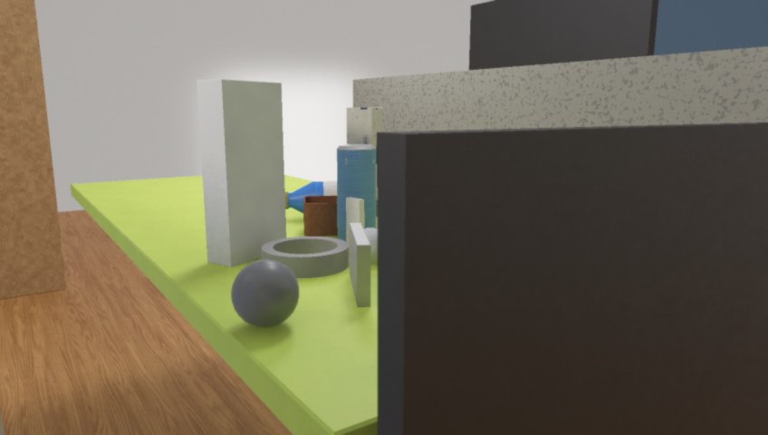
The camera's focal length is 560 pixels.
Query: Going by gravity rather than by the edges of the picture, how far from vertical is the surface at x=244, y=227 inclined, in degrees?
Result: 0 deg.
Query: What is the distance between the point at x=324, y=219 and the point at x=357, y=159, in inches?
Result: 4.8 inches.
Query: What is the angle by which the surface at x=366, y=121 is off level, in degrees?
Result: 90 deg.
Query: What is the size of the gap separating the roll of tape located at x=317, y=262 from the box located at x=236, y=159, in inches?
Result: 0.7 inches.
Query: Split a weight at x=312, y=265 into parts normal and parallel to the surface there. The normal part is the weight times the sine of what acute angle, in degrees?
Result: 0 deg.
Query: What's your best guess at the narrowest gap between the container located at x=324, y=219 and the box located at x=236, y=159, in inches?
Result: 3.0 inches.
